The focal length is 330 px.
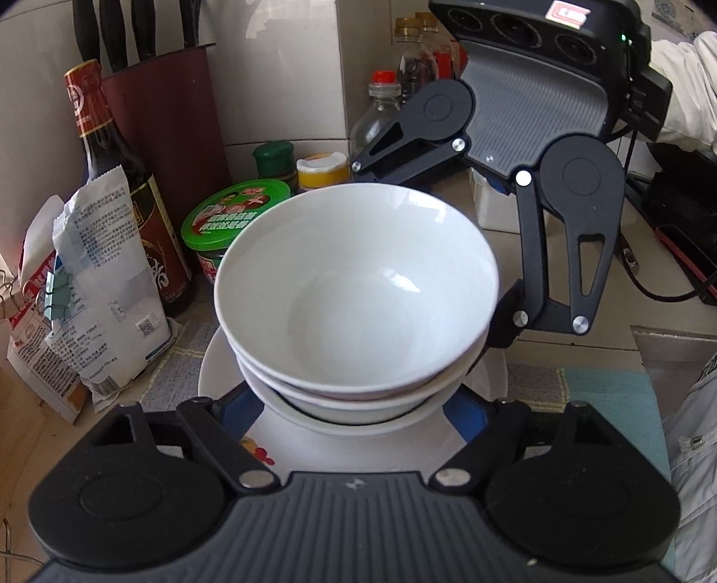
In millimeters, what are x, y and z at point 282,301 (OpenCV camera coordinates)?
(-32, 0, 147)

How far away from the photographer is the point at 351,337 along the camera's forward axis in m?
0.15

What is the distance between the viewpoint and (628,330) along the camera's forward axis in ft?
0.80

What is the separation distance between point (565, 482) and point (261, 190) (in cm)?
30.1

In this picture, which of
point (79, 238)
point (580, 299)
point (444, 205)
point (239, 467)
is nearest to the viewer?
point (239, 467)

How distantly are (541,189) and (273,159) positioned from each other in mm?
245

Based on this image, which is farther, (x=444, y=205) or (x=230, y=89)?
(x=230, y=89)

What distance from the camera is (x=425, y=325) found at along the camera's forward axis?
145mm

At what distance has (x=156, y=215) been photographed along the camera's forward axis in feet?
0.77

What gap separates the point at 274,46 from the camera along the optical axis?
251 millimetres

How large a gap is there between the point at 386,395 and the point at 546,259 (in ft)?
0.31

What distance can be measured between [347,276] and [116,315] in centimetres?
18.6

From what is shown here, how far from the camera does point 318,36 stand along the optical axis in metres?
0.24

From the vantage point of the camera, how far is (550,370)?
22.3 centimetres

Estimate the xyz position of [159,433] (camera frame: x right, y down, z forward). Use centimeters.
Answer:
(-5.9, 4.0, 8.3)

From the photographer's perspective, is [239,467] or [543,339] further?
[543,339]

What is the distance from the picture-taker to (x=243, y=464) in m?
0.07

